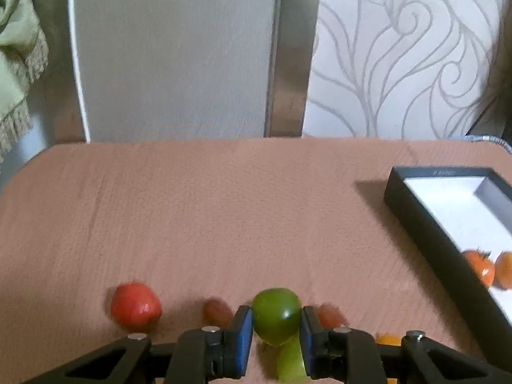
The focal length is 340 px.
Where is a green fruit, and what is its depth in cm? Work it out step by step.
Position in the image: (276, 308)
Edge pixels: (274, 287), (279, 345)
Apparent span = sqrt((279 - 274)^2 + (345 - 287)^2) = 58 px
Real span: about 2.6 cm
Depth = focal length * real span / apparent span = 340 * 2.6 / 58 = 15.2 cm
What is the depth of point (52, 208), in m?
0.30
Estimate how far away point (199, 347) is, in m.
0.09
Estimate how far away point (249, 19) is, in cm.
37.7
